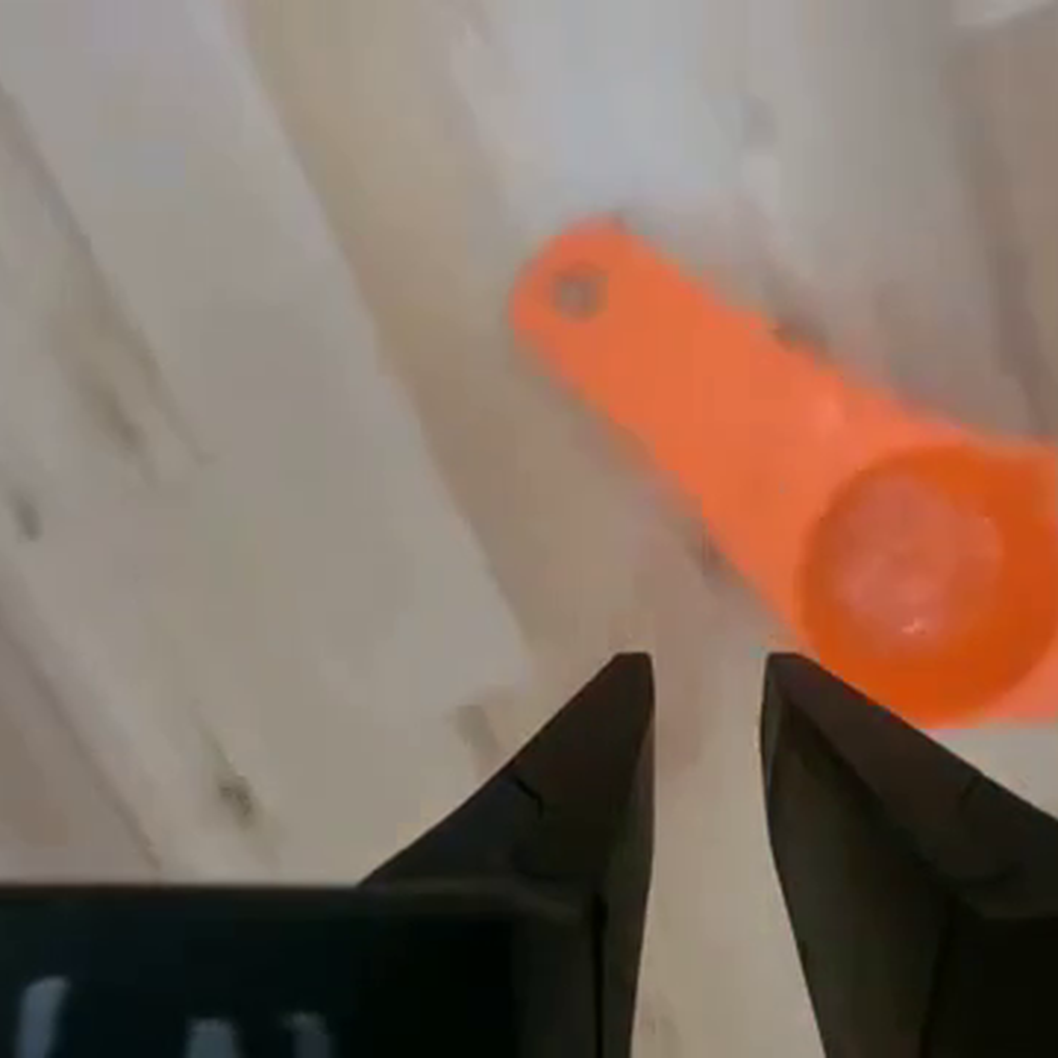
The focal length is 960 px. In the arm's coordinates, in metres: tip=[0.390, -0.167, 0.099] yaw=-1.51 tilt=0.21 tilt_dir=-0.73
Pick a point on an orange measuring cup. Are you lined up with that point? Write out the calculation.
Orange measuring cup: at (847, 483)
Spot straight below the gripper: (598, 518)
Error right in the image ≈ 0.047 m
Error up in the image ≈ 0.011 m
Image right, in the arm's axes = (cos(yaw), sin(yaw)) = (cos(-1.51), sin(-1.51)) = (0.061, -0.998)
Image up, in the arm's axes = (-sin(yaw), cos(yaw)) = (0.998, 0.061)
Move = error right * image right + error up * image up = 0.047 * (0.061, -0.998) + 0.011 * (0.998, 0.061) = (0.014, -0.046) m
Goal = tip + move = (0.390, -0.167) + (0.014, -0.046) = (0.404, -0.213) m
Length of the move = sqrt(0.014^2 + (-0.046)^2) = 0.048 m
Lined up (within 0.02 m)? 0.048 >= 0.02, so no
